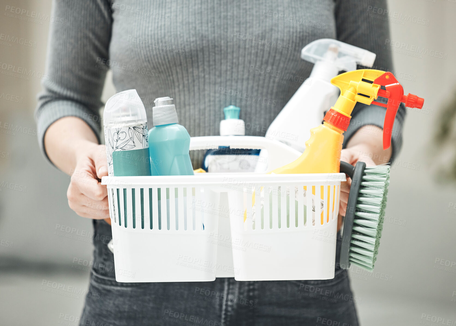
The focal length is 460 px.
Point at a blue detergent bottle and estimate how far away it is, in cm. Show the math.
Pixel: (169, 150)
Edges: (166, 97), (169, 229)
Size in the image = sqrt((169 - 166)^2 + (229 - 97)^2) = 132 px
Real size: about 14.4 cm
Depth = focal length * real size / size in the image = 460 * 14.4 / 132 = 50.2 cm
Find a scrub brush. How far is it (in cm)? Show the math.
Pixel: (364, 214)
Edges: (357, 265), (369, 167)
Size in the image = sqrt((369 - 357)^2 + (265 - 167)^2) = 99 px
Real size: about 10.8 cm
Depth = focal length * real size / size in the image = 460 * 10.8 / 99 = 50.2 cm
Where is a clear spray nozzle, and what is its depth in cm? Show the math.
Pixel: (337, 54)
Edges: (303, 48), (375, 59)
Size in the image = sqrt((375 - 303)^2 + (59 - 48)^2) = 73 px
Real size: about 10.5 cm
Depth = focal length * real size / size in the image = 460 * 10.5 / 73 = 66.2 cm
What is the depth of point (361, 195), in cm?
51.1
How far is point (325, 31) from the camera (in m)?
0.713
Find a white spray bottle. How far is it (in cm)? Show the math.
Pixel: (313, 92)
Edges: (260, 171), (347, 44)
Size in the image = sqrt((347 - 260)^2 + (171 - 44)^2) = 154 px
Real size: about 21.9 cm
Depth = focal length * real size / size in the image = 460 * 21.9 / 154 = 65.4 cm
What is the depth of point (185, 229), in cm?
49.1
